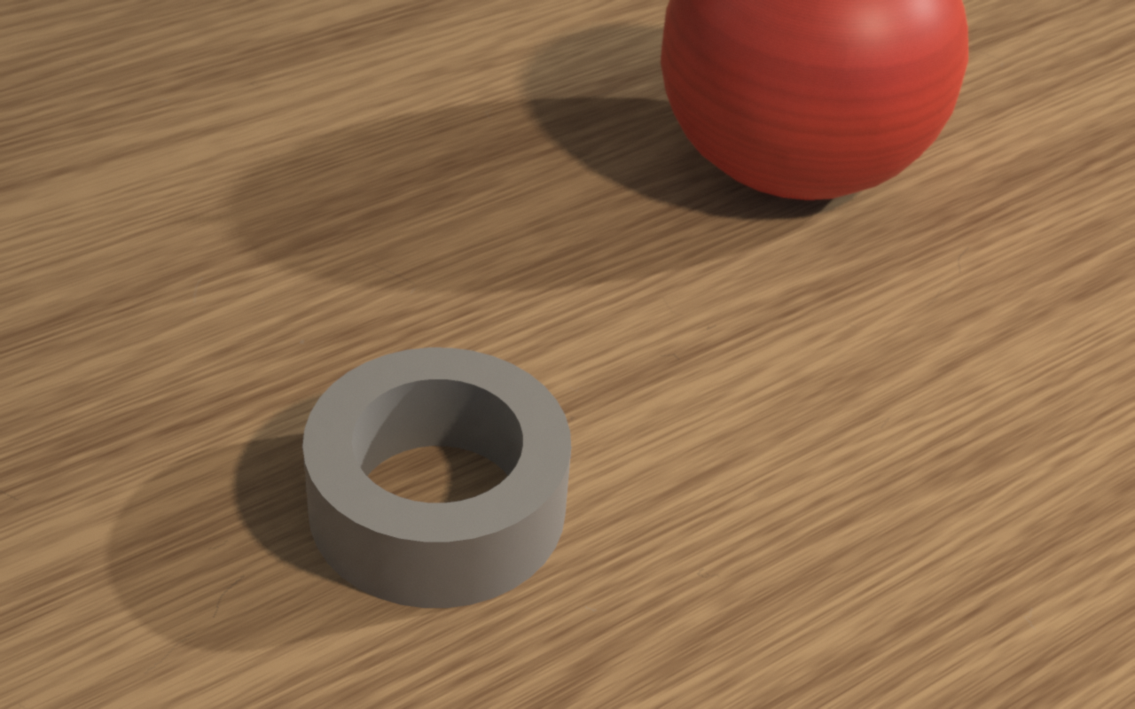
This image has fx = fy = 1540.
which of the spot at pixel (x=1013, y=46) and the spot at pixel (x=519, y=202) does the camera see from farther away the spot at pixel (x=1013, y=46)
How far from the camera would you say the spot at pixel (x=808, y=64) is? 336 mm
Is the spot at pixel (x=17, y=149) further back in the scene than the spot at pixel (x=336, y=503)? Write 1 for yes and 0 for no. 1
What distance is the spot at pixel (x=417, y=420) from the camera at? 308 mm
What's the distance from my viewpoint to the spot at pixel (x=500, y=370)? 304 mm
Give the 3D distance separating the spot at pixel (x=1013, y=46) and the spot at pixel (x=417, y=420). 229 mm
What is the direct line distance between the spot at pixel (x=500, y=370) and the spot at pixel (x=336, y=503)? 46 mm
